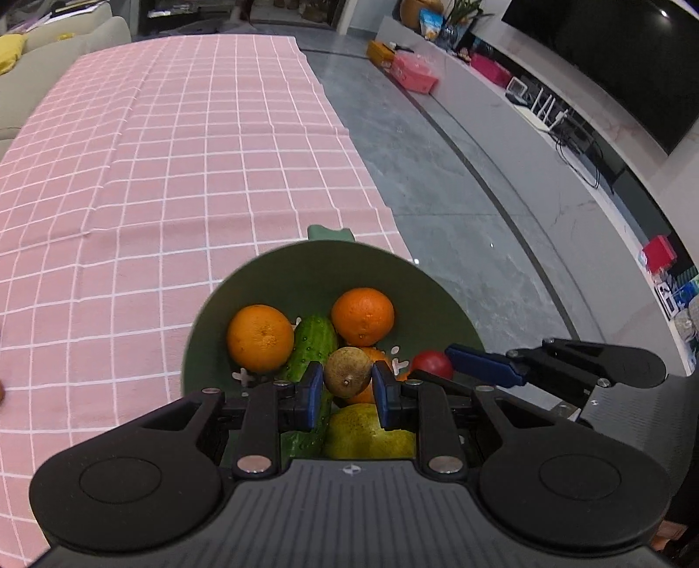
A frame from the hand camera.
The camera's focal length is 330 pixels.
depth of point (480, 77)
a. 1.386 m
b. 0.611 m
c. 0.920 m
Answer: a
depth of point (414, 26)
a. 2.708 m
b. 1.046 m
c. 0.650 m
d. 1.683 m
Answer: d
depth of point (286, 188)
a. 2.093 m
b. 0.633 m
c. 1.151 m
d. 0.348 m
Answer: d
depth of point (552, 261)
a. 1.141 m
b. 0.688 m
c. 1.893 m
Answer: a
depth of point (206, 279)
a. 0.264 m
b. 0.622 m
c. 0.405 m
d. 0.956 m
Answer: a
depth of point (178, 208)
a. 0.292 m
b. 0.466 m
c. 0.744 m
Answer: a
